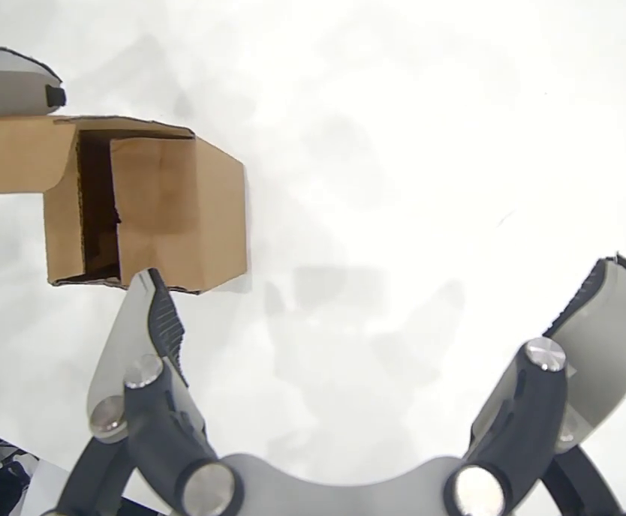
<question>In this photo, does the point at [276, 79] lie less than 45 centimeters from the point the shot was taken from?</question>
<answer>Yes.</answer>
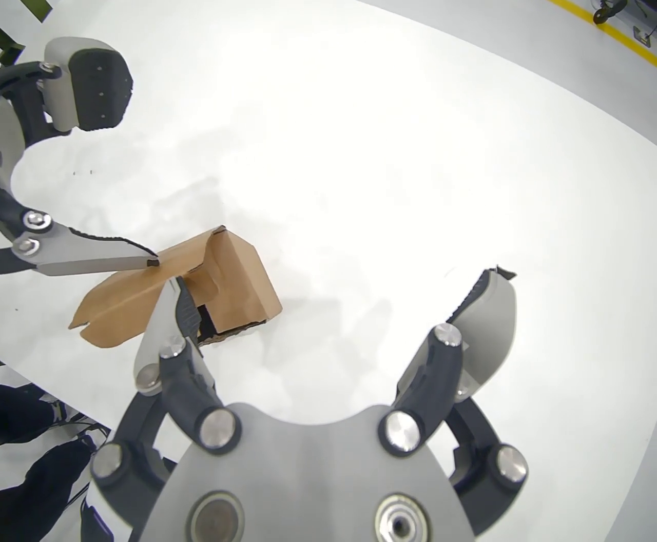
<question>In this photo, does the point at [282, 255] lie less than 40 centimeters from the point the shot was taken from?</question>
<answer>Yes.</answer>
